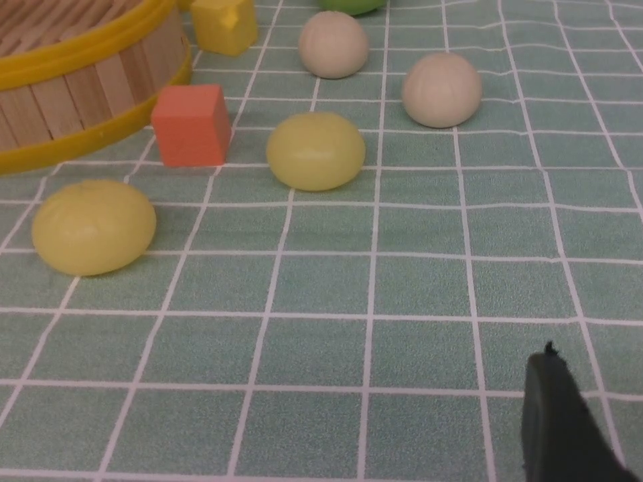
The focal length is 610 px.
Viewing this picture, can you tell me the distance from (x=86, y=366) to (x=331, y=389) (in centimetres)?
10.8

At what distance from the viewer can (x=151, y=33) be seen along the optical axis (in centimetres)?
39.5

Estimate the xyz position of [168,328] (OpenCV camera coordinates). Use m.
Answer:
(-0.069, 0.040, 0.285)

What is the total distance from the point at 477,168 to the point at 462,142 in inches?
1.09

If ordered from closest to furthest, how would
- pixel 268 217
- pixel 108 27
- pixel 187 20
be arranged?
pixel 268 217 → pixel 108 27 → pixel 187 20

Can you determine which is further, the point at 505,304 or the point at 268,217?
the point at 268,217

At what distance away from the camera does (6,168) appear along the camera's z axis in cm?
38.0

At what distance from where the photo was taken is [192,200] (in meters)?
0.351

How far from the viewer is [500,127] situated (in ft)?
1.265

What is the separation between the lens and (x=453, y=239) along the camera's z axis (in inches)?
12.26

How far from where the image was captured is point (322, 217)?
1.093ft

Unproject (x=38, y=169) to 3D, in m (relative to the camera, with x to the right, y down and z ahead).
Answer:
(-0.169, -0.043, 0.385)

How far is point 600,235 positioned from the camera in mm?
305

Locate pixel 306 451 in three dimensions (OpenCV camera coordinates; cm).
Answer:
(-0.6, 8.1, 23.4)

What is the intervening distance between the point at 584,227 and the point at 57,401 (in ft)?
0.858

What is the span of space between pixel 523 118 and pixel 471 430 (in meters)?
0.234

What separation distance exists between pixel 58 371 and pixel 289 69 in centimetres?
27.7

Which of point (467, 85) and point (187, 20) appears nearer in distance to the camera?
point (467, 85)

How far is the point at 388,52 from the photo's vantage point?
1.537 feet

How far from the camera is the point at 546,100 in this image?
40.5 centimetres

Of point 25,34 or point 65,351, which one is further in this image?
point 25,34

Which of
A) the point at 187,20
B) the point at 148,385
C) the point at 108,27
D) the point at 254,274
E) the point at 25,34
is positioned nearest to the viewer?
the point at 148,385

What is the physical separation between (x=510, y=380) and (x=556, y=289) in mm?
59
